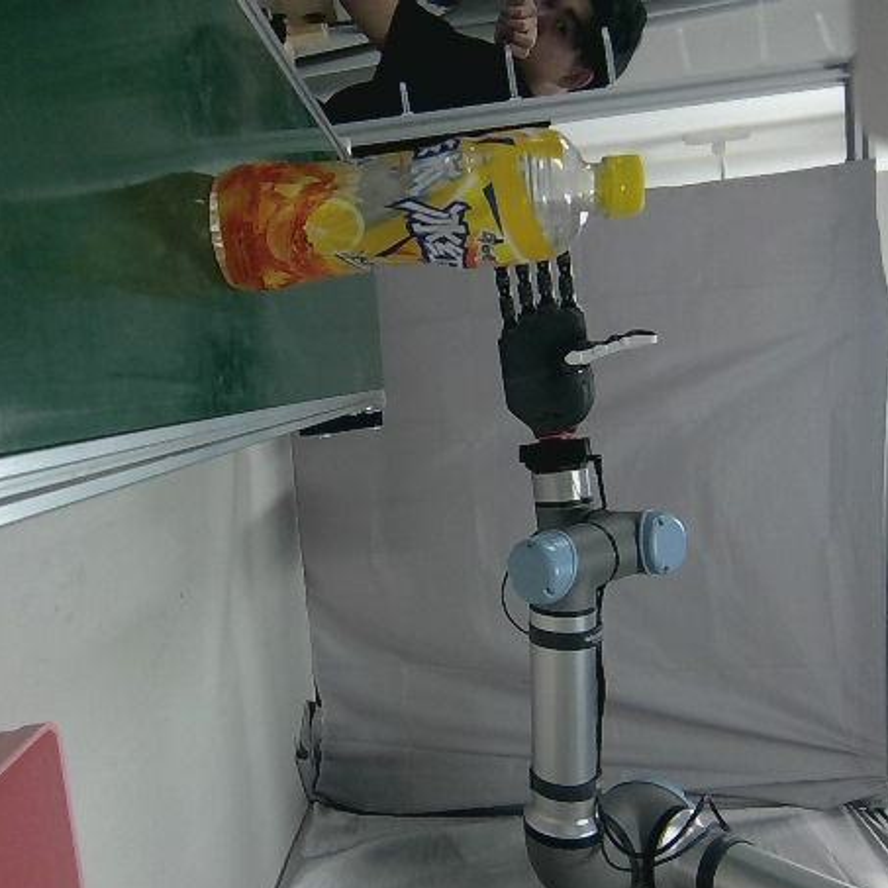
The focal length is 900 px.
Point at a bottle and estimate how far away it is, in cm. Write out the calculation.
Pixel: (504, 197)
Edges: (420, 150), (435, 262)
Span in the image = √((435 - 420)² + (262 - 150)²) = 113 px
Actual span ≈ 5.6 cm
Depth = focal length · actual span / span in the image = 900 · 5.6 / 113 = 44.6 cm
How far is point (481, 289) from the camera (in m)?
1.431
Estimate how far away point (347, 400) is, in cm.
90.0
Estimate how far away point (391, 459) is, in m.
1.494
